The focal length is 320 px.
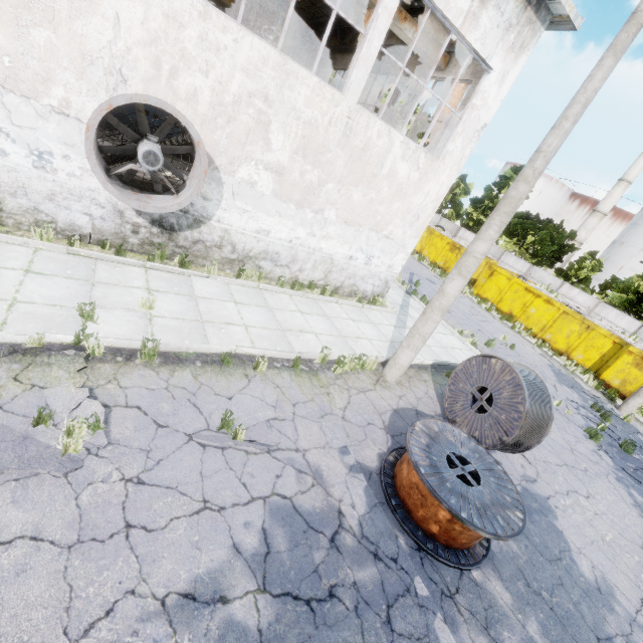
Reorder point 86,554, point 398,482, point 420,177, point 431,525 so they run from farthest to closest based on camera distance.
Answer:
point 420,177
point 398,482
point 431,525
point 86,554

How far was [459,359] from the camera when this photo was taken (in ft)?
39.0

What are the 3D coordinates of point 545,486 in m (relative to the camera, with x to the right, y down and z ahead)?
(5.14, 3.80, 7.39)

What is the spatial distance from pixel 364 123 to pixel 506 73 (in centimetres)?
492

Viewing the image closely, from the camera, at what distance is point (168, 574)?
3.23 m

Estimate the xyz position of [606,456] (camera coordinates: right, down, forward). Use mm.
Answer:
(9053, 4295, 10219)

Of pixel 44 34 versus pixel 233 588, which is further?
pixel 44 34

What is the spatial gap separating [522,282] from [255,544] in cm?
2373

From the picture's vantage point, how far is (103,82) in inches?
241

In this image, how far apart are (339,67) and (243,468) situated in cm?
2041

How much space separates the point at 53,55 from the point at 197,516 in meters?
7.93

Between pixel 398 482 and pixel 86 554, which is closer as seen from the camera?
pixel 86 554

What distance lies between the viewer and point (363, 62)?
7.79 metres

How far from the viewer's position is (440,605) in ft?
13.6

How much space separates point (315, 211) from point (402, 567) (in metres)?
8.53

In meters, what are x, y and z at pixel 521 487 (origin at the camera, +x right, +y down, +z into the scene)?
(4.35, 3.61, 6.98)

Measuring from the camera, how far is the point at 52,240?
6.95m

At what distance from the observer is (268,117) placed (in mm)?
7621

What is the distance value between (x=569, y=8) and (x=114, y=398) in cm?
1426

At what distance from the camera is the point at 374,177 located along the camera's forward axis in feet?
32.0

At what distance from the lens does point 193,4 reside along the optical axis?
19.7ft

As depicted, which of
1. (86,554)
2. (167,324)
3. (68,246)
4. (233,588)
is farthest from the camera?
(68,246)

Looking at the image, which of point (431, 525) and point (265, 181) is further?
point (265, 181)
